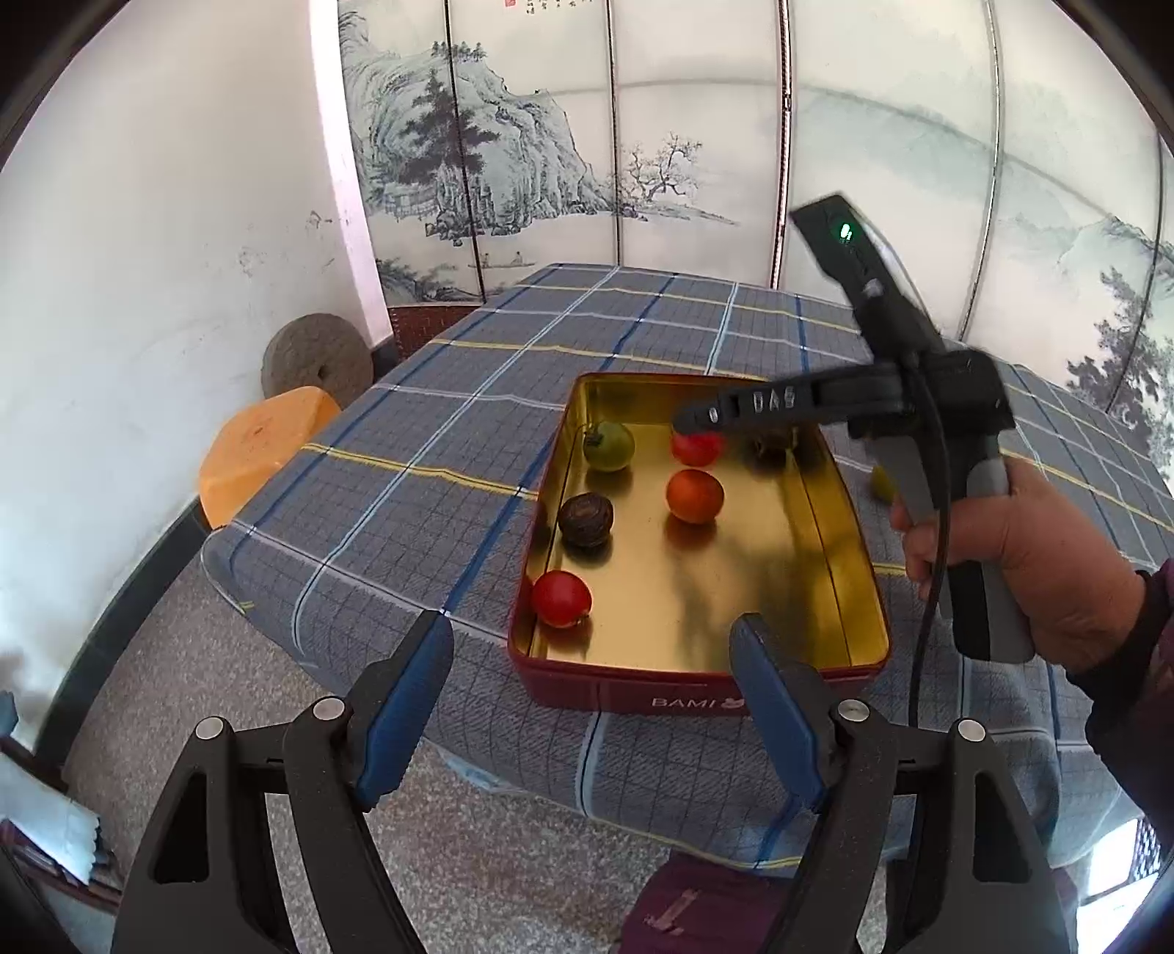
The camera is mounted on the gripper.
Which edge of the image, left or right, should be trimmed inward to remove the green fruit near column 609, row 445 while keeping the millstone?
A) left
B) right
B
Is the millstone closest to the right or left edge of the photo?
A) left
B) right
A
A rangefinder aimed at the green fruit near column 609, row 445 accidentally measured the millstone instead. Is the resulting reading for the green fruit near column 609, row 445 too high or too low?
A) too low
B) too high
B
